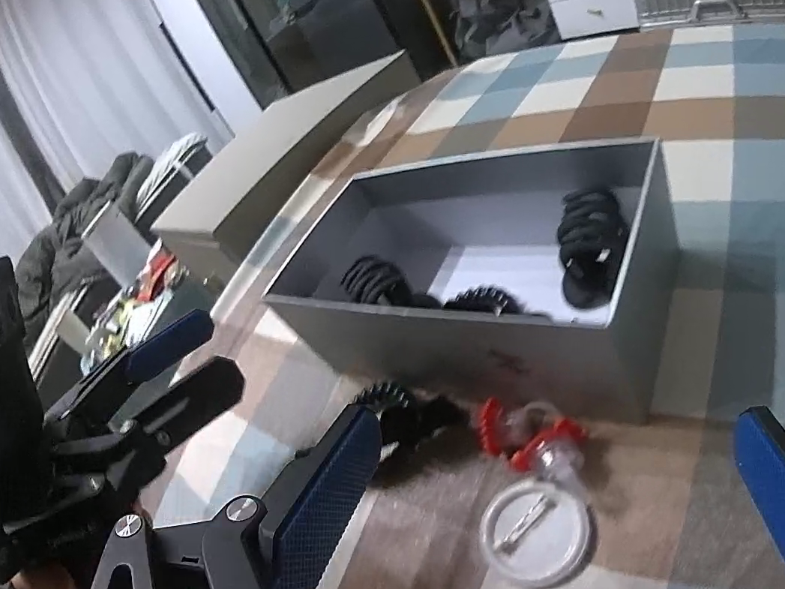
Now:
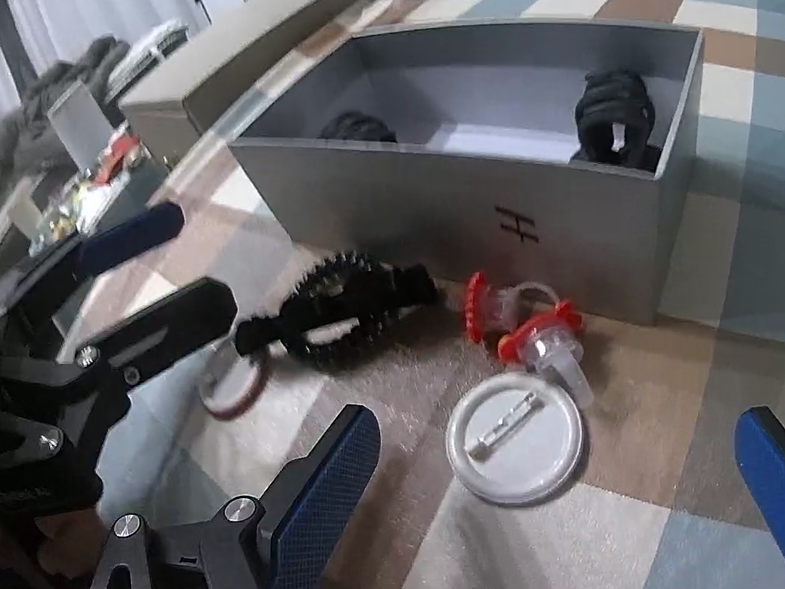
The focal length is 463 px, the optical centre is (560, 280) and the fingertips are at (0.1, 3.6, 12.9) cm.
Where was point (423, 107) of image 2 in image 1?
[429, 235]
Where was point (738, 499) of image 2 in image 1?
[729, 567]
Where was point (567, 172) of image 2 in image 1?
[540, 327]
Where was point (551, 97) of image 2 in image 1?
[539, 215]
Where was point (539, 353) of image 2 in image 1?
[545, 464]
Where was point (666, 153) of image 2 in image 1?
[619, 288]
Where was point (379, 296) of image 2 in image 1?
[409, 429]
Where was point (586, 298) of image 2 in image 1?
[584, 409]
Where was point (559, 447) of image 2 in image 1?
[571, 538]
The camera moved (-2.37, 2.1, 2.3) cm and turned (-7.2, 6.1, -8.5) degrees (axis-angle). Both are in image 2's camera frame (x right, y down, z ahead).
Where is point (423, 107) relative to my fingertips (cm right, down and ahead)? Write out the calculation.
Match in image 1: (429, 235)
Lens distortion: too large to triangulate
Estimated depth ≈ 23.5 cm
Right of the camera ≈ -7.6 cm
Down from the camera ≈ -9.5 cm
From the fingertips = (right, down, depth) - fingertips = (-7.6, -9.5, 23.5) - (0.1, 3.6, 12.9) = (-7.7, -13.1, 10.6) cm
Would the fingertips close on that exact spot? no
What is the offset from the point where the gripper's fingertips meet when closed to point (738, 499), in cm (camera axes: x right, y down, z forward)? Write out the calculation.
Match in image 1: (729, 567)
Lens distortion: noticeable, but triangulation still works here
With the camera's turn undone = (729, 567) rotated by (7.2, -6.1, 8.5) degrees = (630, 502)
Disparity in x = 630 - 738 = -108 px
Pixels from centre = 630 - 560 = 70 px
Depth = (focal length × move right - pixels from centre × move ahead) / disparity = (463 × (-2.37) - 70 × 2.3) / (-108) = (-1097.31 - 161) / (-108) = -1258.31 / (-108) = 11.7 cm
Right of the camera ≈ 5.2 cm
Down from the camera ≈ 6.4 cm
From the fingertips = (right, down, depth) - fingertips = (5.2, 6.4, 11.7) - (0.1, 3.6, 12.9) = (5.1, 2.8, -1.2) cm
Would the fingertips close on that exact spot? no
